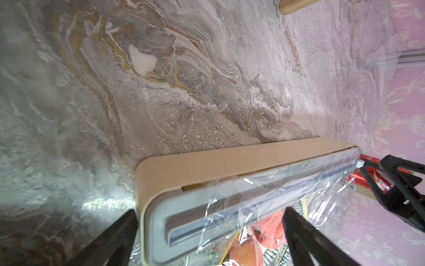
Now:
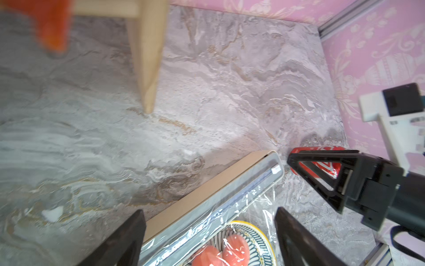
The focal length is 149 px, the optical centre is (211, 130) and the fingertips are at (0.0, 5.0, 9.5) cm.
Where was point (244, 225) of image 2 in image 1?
[301, 206]
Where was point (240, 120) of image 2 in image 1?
[329, 93]
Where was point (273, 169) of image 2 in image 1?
[358, 163]
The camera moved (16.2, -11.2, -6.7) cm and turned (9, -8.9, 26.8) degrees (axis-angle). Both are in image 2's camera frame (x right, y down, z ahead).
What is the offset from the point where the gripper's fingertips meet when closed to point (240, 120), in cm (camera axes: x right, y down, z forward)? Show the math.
In image 1: (329, 93)
Lens distortion: small
With the camera's turn undone = (329, 93) rotated by (-9, 8.9, -26.8) degrees = (335, 55)
Disparity in x = 335 - 240 = 95 px
Pixels from centre = 335 - 211 = 124 px
Depth = (focal length * move right - pixels from centre * move ahead) / disparity = (149 * 16.2 - 124 * (-6.7)) / 95 = (2413.8 - (-830.8)) / 95 = 3244.6 / 95 = 34.2 cm
Right of the camera ≈ 6.8 cm
Down from the camera ≈ -2.3 cm
From the fingertips = (right, down, depth) - fingertips = (6.8, -2.3, 34.2) - (0.0, 5.0, 9.5) = (6.8, -7.3, 24.7) cm
Is that point where the fingertips would close? no
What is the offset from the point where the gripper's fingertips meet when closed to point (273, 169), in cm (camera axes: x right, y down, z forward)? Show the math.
In image 1: (358, 163)
Lens distortion: small
With the camera's turn undone = (358, 163) rotated by (-9, 8.9, -26.8) degrees = (419, 104)
Disparity in x = 419 - 273 = 146 px
Pixels from centre = 419 - 211 = 208 px
Depth = (focal length * move right - pixels from centre * move ahead) / disparity = (149 * 16.2 - 208 * (-6.7)) / 146 = (2413.8 - (-1393.6)) / 146 = 3807.4 / 146 = 26.1 cm
Right of the camera ≈ 10.9 cm
Down from the camera ≈ 6.4 cm
From the fingertips = (right, down, depth) - fingertips = (10.9, 6.4, 26.1) - (0.0, 5.0, 9.5) = (10.9, 1.4, 16.6) cm
Is that point where the fingertips would close? no
